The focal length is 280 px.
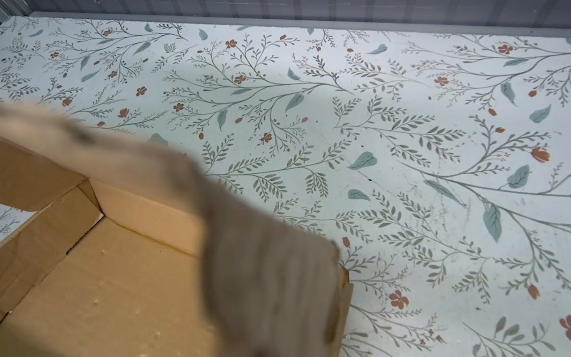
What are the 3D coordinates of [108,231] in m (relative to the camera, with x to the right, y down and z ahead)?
(-0.174, 0.050, 0.284)

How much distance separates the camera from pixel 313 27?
41.8 cm

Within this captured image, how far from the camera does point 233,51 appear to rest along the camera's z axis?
1.387 feet

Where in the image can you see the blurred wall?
[272, 310]

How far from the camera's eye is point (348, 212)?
0.910 ft

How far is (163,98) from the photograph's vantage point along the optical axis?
40.2 cm

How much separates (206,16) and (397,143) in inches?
16.18

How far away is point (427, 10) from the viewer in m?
0.398

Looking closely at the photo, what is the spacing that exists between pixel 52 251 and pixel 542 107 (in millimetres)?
514

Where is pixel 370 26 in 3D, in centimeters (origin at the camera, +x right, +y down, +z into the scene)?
(12.7, -21.1, 41.5)

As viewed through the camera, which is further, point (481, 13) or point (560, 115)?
point (481, 13)

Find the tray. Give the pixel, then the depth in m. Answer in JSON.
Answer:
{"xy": [109, 310], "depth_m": 0.247}

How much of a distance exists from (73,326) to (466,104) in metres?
0.437

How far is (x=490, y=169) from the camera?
0.890ft

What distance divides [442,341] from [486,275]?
0.066 meters

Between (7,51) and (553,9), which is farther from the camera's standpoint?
(7,51)

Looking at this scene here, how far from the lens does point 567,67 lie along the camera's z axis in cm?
31.0

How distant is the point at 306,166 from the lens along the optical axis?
1.019ft

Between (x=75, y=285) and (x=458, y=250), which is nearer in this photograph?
(x=458, y=250)
